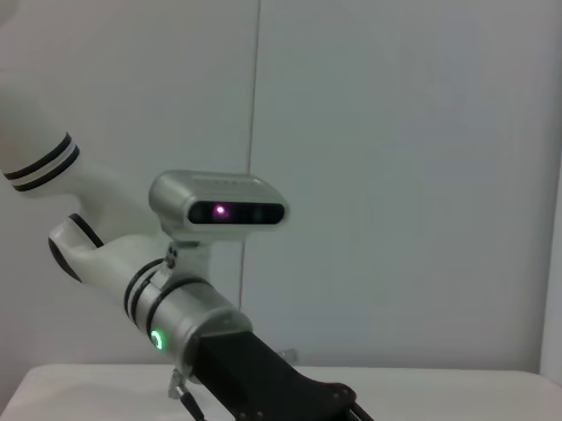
d_depth(the spot at pixel (x=127, y=333), the spot at pixel (x=200, y=324)) (cm):
32.0
the spot at pixel (x=200, y=62) distance to camera (cm):
72.4
the spot at pixel (x=110, y=369) distance to camera (cm):
74.2
viewer distance to the spot at pixel (x=360, y=171) (cm):
77.5
